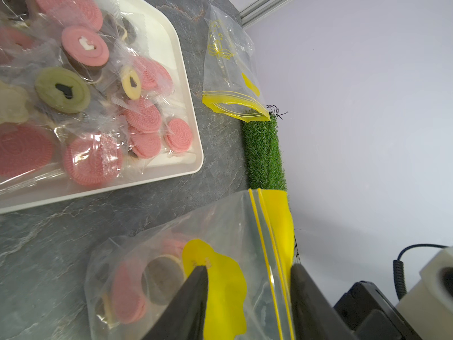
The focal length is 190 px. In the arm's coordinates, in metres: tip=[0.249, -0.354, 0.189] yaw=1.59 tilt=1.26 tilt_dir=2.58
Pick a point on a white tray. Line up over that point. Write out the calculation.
White tray: pixel (171, 44)
Spot straight below the gripper: (83, 272)
Gap right in the picture ~ 0.014 m
Gap up in the picture ~ 0.297 m
Picture right, in the arm's axes = (cos(yaw), sin(yaw)) = (cos(1.59), sin(1.59)) = (-0.019, 1.000)
Picture up, in the arm's axes = (-sin(yaw), cos(yaw)) = (-1.000, -0.019)
Move = gap right * picture right + gap up * picture up = 0.014 * (-0.019, 1.000) + 0.297 * (-1.000, -0.019) = (-0.297, 0.008) m
Goal = tip + move = (0.249, -0.354) + (-0.297, 0.008) = (-0.048, -0.346) m
Distance to move = sqrt((-0.297)**2 + 0.008**2) = 0.297 m
Lined up before moving (within 0.02 m)? 0.297 >= 0.02, so no
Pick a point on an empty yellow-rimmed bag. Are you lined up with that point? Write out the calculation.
Empty yellow-rimmed bag: pixel (229, 73)
Spot straight below the gripper: (83, 272)
Gap right in the picture ~ 0.121 m
Gap up in the picture ~ 0.326 m
Picture right, in the arm's axes = (cos(yaw), sin(yaw)) = (cos(1.59), sin(1.59)) = (-0.019, 1.000)
Picture up, in the arm's axes = (-sin(yaw), cos(yaw)) = (-1.000, -0.019)
Move = gap right * picture right + gap up * picture up = 0.121 * (-0.019, 1.000) + 0.326 * (-1.000, -0.019) = (-0.328, 0.115) m
Goal = tip + move = (0.249, -0.354) + (-0.328, 0.115) = (-0.079, -0.239) m
Distance to move = sqrt((-0.328)**2 + 0.115**2) = 0.348 m
Lined up (within 0.02 m)? 0.348 >= 0.02, so no
